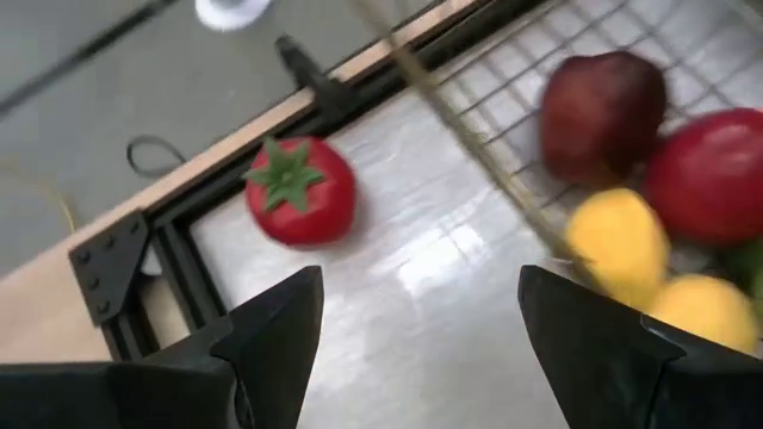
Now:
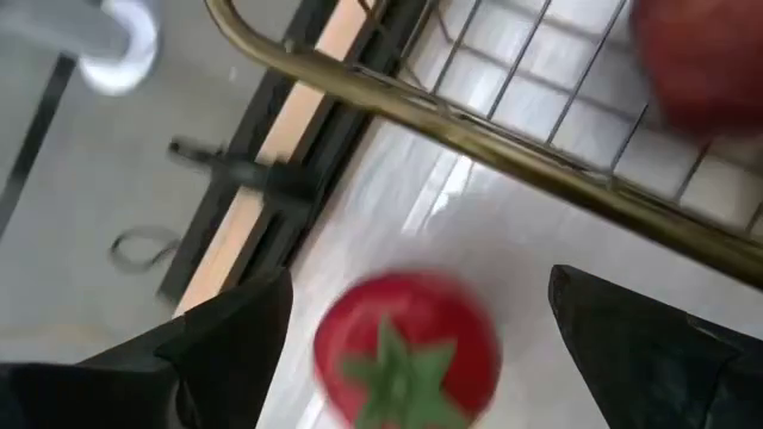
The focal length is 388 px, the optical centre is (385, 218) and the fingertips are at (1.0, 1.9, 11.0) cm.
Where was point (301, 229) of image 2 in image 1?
[327, 125]
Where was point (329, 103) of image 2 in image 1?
[390, 58]
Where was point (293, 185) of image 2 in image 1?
[339, 96]
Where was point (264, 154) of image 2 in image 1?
[331, 73]
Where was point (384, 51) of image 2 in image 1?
[431, 50]
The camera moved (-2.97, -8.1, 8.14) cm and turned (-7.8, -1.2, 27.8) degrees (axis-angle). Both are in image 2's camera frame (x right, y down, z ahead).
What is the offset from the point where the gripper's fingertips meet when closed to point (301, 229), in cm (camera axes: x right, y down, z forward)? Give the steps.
Match in image 1: (327, 125)
Lens distortion: small
Corrected for the turn = (327, 125) rotated by (7.8, 1.2, -27.8) degrees = (282, 107)
Parallax in y = 107 − 229 = -122 px
Pixels from centre = 107 − 218 = -111 px
Depth = (focal length × move down − pixels from centre × move ahead) ÷ parallax = (388 × (-8.1) − (-111) × 8.14) ÷ (-122) = (-3142.8 − (-903.54)) ÷ (-122) = -2239.26 ÷ (-122) = 18.4 cm
Right of the camera = (x − centre x) × depth ÷ focal length = (301 − 385) × 18.4 ÷ 388 = -4.0 cm
Down from the camera = (y − centre y) × depth ÷ focal length = (229 − 218) × 18.4 ÷ 388 = 0.5 cm
From the fingertips = (right, down, depth) − fingertips = (-4.0, 0.5, 18.4) − (1.0, 1.9, 11.0) = (-5.0, -1.4, 7.4) cm
Between the fingers? no
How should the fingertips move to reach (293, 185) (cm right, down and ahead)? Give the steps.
Match in image 1: (339, 96)
Lens distortion: small
Corrected for the turn = (339, 96) rotated by (7.8, 1.2, -27.8) degrees = (278, 74)
Parallax in y = 74 − 185 = -111 px
Pixels from centre = 74 − 218 = -144 px
Depth = (focal length × move down − pixels from centre × move ahead) ÷ parallax = (388 × (-8.1) − (-144) × 8.14) ÷ (-111) = (-3142.8 − (-1172.16)) ÷ (-111) = -1970.64 ÷ (-111) = 17.8 cm
Right of the camera = (x − centre x) × depth ÷ focal length = (293 − 385) × 17.8 ÷ 388 = -4.2 cm
Down from the camera = (y − centre y) × depth ÷ focal length = (185 − 218) × 17.8 ÷ 388 = -1.5 cm
From the fingertips = (right, down, depth) − fingertips = (-4.2, -1.5, 17.8) − (1.0, 1.9, 11.0) = (-5.2, -3.4, 6.8) cm
Between the fingers? no
